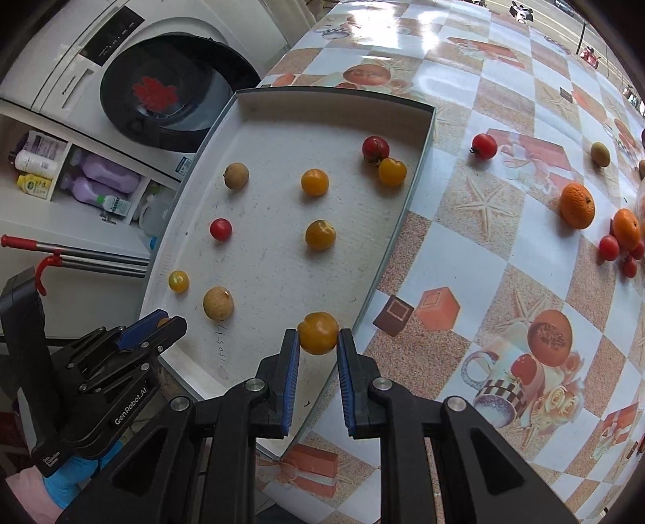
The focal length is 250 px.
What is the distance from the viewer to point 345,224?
0.18 m

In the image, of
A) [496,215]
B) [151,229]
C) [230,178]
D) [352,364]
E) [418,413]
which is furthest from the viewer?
[151,229]

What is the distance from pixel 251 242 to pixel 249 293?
4.4cm

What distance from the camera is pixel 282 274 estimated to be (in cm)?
19.7

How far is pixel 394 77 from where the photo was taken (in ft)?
0.61

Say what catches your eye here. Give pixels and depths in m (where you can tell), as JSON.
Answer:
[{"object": "green fruit", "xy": [600, 152]}, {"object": "red tomato", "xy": [484, 146], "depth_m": 0.139}, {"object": "patterned tablecloth", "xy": [484, 282], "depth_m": 0.148}, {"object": "yellow-orange tomato", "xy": [317, 333], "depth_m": 0.126}]

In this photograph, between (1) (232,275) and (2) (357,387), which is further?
(1) (232,275)

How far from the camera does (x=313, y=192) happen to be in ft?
0.61

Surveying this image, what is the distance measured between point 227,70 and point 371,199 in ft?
1.64

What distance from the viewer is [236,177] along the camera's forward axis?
204 mm

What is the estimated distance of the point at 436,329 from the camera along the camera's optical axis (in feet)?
0.51

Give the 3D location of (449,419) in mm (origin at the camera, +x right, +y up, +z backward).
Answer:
(38, -41, -55)

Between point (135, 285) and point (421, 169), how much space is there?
656mm

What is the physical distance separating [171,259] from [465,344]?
11.37 inches

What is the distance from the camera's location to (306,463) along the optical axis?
6.77 inches

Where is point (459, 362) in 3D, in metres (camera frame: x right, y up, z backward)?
(0.102, -0.062, -0.147)

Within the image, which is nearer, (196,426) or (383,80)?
(196,426)

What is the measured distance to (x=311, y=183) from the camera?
7.07 inches
